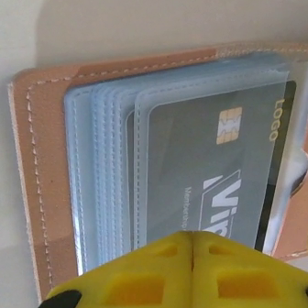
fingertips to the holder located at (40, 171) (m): 0.044
